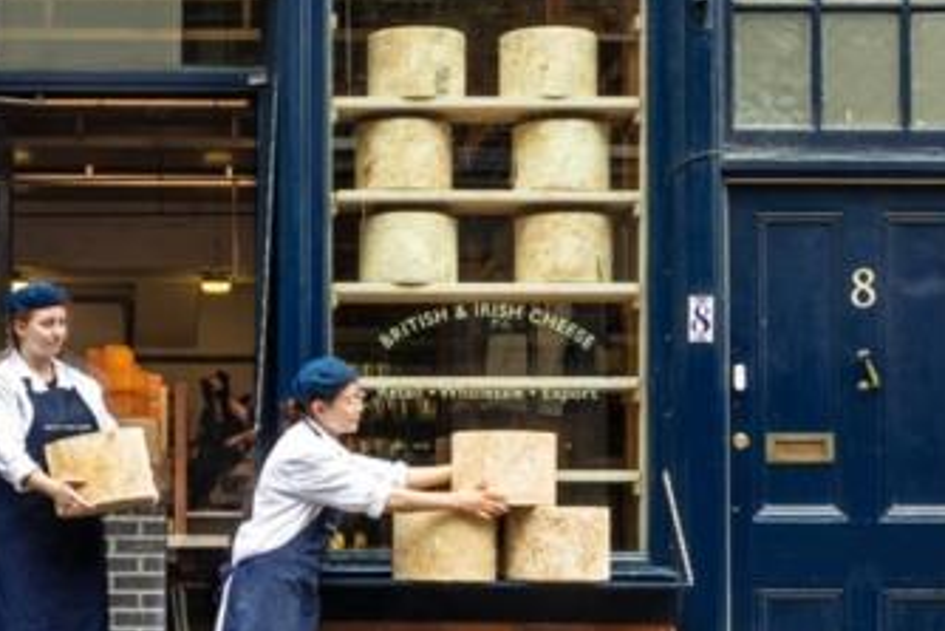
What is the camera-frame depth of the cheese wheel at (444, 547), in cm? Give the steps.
Edge pixels: (391, 546), (497, 548)
Real size parallel to the image plane ≈ 40.3 cm
Apparent size = sqrt((497 - 391)^2 + (548 - 546)^2) = 106 px
Focal length ≈ 2010 px
Depth = focal length * real size / apparent size = 2010 * 40.3 / 106 = 764.2 cm
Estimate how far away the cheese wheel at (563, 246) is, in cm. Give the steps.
Edge pixels: (513, 246), (613, 246)
Real size parallel to the image plane ≈ 40.3 cm
Apparent size = 613 - 513 = 100 px
Depth = focal length * real size / apparent size = 2010 * 40.3 / 100 = 810.0 cm
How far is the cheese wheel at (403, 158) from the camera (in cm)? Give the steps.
Edge pixels: (355, 153), (452, 153)
Real size parallel to the image plane ≈ 39.6 cm
Apparent size = 452 - 355 = 97 px
Depth = focal length * real size / apparent size = 2010 * 39.6 / 97 = 820.6 cm
